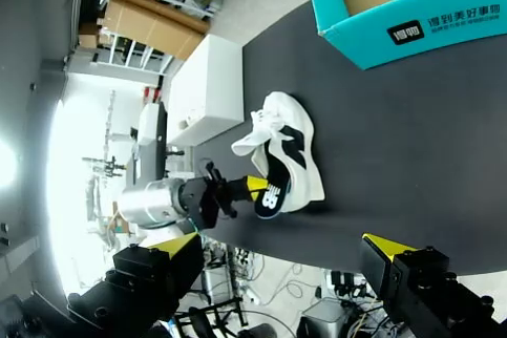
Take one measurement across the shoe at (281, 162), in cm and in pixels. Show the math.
Actual span ≈ 23.3 cm
Edges: (261, 109), (299, 208)
Span in pixels = √((299 - 261)² + (208 - 109)²) = 106 px
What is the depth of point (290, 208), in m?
0.442
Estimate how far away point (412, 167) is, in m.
0.342
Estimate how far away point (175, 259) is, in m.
0.090
